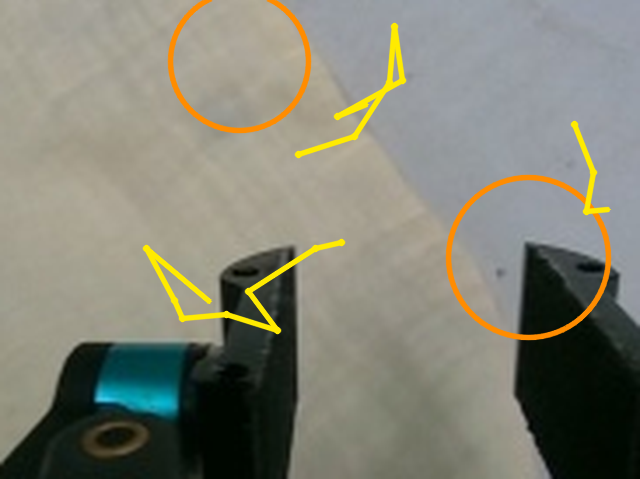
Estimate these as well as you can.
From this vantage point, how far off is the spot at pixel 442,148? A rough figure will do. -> 20 centimeters.
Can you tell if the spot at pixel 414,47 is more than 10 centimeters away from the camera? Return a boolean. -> True
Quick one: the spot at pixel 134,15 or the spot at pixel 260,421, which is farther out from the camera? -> The spot at pixel 134,15.
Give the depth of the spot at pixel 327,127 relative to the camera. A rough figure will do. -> 20 centimeters.
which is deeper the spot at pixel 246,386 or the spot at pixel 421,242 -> The spot at pixel 421,242.
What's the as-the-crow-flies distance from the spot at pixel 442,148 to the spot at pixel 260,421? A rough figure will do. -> 13 centimeters.
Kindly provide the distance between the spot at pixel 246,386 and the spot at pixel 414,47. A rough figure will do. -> 16 centimeters.
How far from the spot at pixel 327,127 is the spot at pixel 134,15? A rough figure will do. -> 8 centimeters.
